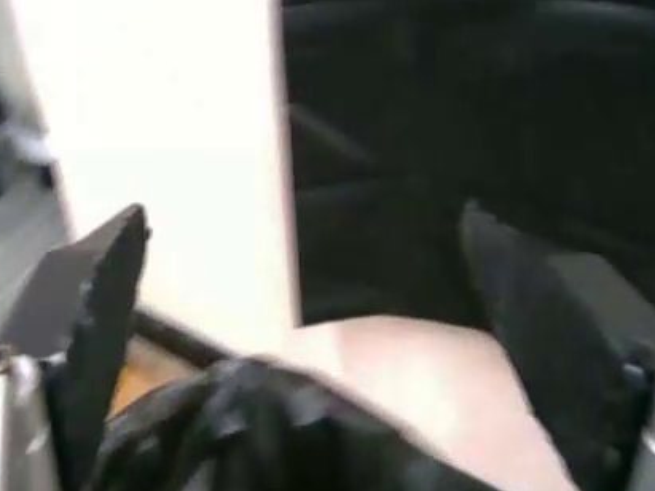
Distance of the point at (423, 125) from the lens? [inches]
16.5 inches
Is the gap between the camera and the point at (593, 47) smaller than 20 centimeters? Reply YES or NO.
NO
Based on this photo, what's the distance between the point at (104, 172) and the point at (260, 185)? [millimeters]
276 millimeters
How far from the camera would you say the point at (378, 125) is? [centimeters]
42.7 centimeters
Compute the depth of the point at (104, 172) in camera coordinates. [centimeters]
69.9 centimeters
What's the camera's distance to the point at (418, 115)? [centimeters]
41.6 centimeters
